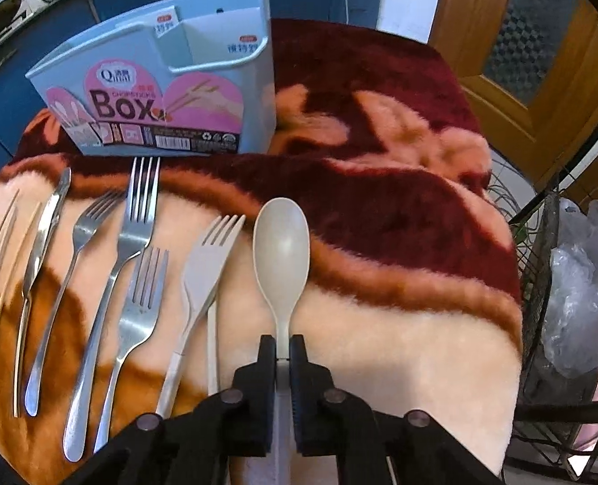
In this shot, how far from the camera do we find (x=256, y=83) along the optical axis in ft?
0.461

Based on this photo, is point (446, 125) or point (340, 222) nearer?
point (340, 222)

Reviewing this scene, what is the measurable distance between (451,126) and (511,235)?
106 mm

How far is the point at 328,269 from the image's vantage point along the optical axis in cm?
13.9

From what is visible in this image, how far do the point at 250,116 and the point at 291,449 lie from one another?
18.3 cm

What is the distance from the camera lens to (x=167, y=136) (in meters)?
0.165

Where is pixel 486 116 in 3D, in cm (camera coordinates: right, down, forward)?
(87.9, -61.5, 96.1)

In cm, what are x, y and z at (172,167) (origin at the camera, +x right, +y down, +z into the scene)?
(-8.6, -5.5, 17.3)

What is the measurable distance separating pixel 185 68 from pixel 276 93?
0.351 ft

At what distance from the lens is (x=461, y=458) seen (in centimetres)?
4.4

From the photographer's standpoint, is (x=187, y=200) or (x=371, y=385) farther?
(x=187, y=200)

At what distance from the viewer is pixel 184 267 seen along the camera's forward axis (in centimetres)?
13.8

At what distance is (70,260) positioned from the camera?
0.458 feet

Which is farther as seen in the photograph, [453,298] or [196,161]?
[196,161]

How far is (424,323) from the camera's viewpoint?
127mm

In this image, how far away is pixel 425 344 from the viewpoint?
122 mm

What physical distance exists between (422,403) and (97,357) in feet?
0.581

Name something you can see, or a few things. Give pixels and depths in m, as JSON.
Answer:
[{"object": "beige plastic fork", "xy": [202, 271], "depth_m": 0.133}, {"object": "steel knife", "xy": [45, 232], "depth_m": 0.145}, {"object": "blue utensil box", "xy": [152, 98], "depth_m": 0.134}, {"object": "beige spoon", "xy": [281, 249], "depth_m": 0.136}]
